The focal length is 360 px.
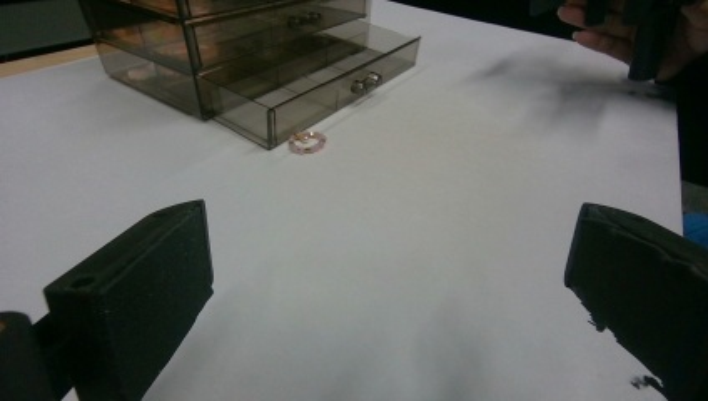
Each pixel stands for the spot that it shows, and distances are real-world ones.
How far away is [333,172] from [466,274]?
10.6 centimetres

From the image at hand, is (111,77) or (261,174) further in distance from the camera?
(111,77)

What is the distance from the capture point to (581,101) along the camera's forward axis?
36.1 cm

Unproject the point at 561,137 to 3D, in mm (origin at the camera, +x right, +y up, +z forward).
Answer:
(173, 53, 300)

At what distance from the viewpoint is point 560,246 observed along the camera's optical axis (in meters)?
0.205

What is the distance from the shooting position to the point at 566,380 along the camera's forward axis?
0.147 meters

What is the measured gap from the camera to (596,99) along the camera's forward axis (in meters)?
0.366

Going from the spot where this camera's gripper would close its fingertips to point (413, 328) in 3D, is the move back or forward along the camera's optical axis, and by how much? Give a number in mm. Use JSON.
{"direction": "forward", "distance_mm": 46}

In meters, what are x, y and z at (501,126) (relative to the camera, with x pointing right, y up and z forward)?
(0.126, 0.064, 0.309)

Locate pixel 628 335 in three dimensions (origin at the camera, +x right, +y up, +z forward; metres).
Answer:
(0.054, -0.026, 0.070)

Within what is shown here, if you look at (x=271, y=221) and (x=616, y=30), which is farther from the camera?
(x=616, y=30)

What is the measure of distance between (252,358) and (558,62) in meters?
0.476

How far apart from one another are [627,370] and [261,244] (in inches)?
6.89

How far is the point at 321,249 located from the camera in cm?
19.0

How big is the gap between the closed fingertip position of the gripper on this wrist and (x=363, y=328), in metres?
0.065

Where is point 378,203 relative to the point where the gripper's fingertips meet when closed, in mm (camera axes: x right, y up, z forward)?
(5, 6, 108)

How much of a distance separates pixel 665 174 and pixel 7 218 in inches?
16.69

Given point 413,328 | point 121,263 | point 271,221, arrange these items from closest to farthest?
point 121,263 → point 413,328 → point 271,221

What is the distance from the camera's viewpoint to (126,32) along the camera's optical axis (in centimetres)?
27.5

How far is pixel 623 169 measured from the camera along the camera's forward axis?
0.271 m

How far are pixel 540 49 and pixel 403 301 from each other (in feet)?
1.488

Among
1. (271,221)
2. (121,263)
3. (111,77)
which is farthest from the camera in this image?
(111,77)

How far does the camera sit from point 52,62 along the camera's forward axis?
33.8 cm

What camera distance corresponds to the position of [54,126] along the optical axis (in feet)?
0.845

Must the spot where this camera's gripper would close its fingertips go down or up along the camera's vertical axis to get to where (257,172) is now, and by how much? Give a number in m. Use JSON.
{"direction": "up", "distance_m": 0.026}

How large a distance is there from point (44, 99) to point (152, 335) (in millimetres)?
320

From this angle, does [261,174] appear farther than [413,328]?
Yes
